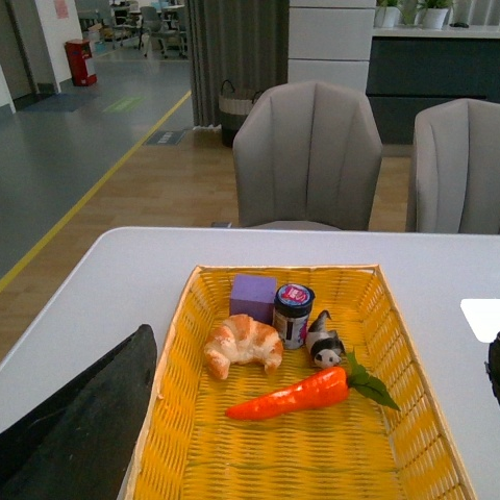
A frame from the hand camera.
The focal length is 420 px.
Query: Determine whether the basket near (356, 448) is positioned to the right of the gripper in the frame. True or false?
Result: true
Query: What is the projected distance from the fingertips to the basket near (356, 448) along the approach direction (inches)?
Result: 7.7
